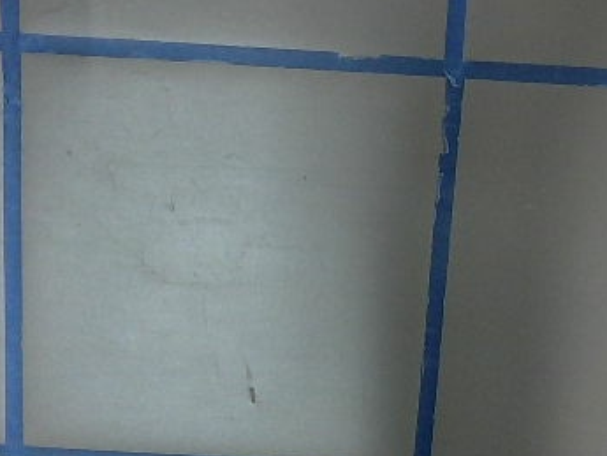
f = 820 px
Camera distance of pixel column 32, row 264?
approx. 472 mm
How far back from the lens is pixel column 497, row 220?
approx. 457 mm
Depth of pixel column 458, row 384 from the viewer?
approx. 478 mm
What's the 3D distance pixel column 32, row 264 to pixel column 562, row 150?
approx. 305 mm
